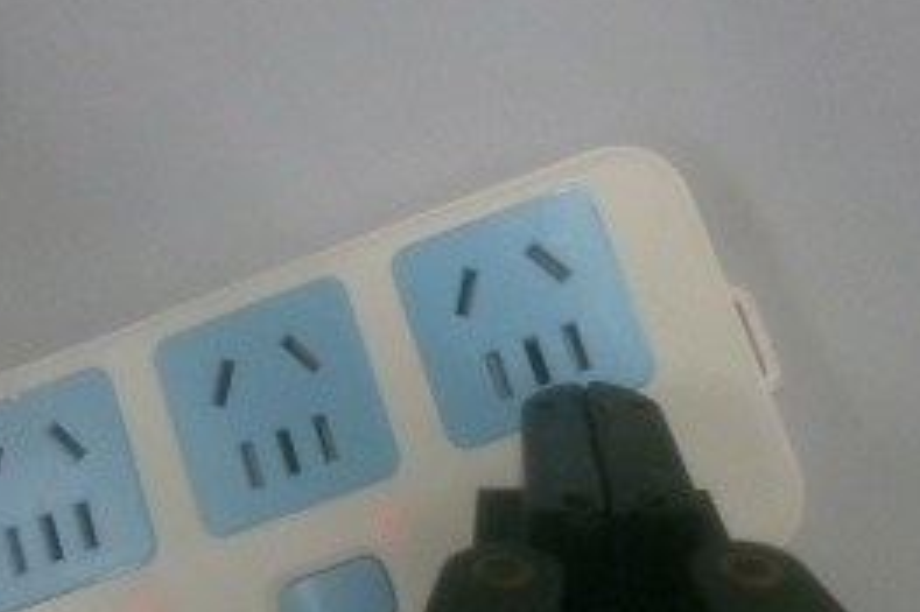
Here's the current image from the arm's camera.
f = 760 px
[request] I need to know whether the end socket is too wide for fingers that open to 7 cm. Is it?
[reply] no
[request] Across the image, toward the end socket, which way does the power strip need to go? Left or right?
[reply] right
[request] To get to the end socket, does the power strip need to travel up or down in the frame?
[reply] up
